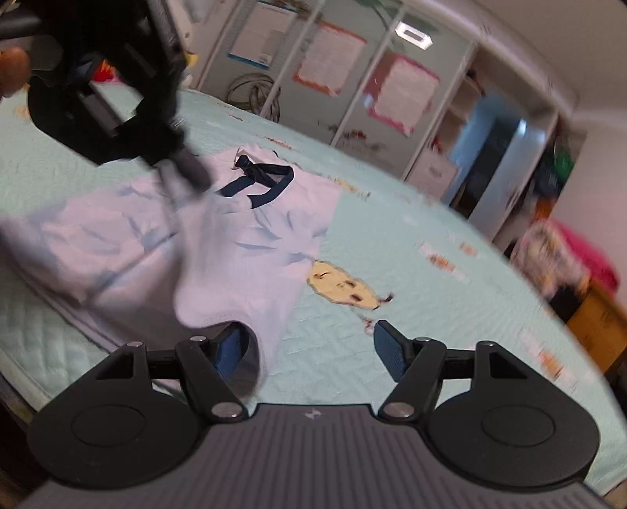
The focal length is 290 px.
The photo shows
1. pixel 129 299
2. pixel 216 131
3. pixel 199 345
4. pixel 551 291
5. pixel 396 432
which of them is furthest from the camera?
pixel 551 291

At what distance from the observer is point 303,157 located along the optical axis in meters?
0.82

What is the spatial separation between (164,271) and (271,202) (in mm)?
224

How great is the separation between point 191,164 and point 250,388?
131 millimetres

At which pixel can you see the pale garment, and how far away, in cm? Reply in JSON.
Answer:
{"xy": [250, 235], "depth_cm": 28.9}

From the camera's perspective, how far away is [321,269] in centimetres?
30.5

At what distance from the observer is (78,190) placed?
0.22 meters

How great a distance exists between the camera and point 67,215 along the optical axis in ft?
0.59

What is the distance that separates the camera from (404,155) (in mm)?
2357

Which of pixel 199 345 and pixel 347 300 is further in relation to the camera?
pixel 347 300

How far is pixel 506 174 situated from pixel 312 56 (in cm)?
234.6

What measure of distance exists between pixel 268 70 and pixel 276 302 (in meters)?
2.56

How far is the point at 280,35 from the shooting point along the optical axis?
199.0 centimetres

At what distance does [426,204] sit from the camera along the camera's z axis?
116.5 centimetres

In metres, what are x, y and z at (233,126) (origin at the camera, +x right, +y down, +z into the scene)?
(-0.254, -0.398, 0.813)

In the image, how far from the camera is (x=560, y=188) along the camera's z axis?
2.02 m

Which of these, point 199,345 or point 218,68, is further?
point 218,68

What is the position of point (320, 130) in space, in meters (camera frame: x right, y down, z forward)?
(0.040, -1.088, 2.368)
